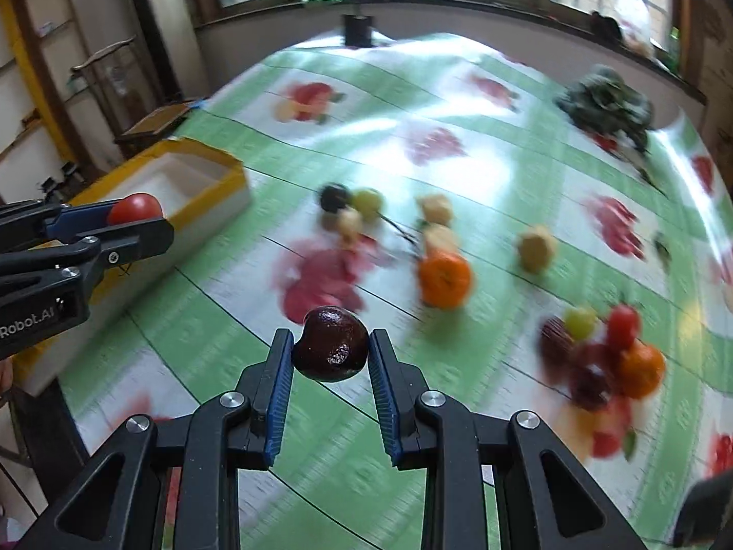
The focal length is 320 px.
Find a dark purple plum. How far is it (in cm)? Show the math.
Location: (331, 344)
Endpoints: (318, 382), (347, 310)
Apparent span = sqrt((347 - 318)^2 + (382 - 310)^2) = 78 px
True span: about 2.9 cm
Distance from the camera = focal length * true span / apparent span = 320 * 2.9 / 78 = 11.9 cm
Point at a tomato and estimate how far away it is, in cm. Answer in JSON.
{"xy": [135, 209], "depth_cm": 13.9}
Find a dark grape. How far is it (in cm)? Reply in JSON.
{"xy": [334, 197], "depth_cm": 25.4}
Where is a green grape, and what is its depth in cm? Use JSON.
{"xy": [367, 200], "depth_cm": 24.1}
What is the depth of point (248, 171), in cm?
33.6
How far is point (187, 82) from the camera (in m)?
1.60
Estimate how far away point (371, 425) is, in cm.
15.3
